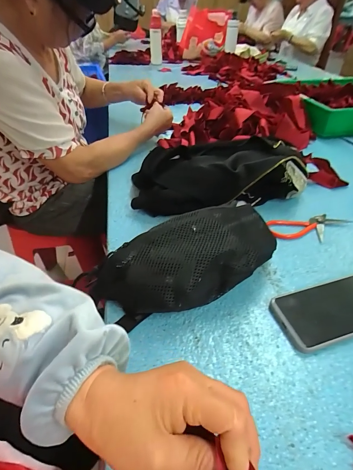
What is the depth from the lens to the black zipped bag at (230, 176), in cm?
54.2
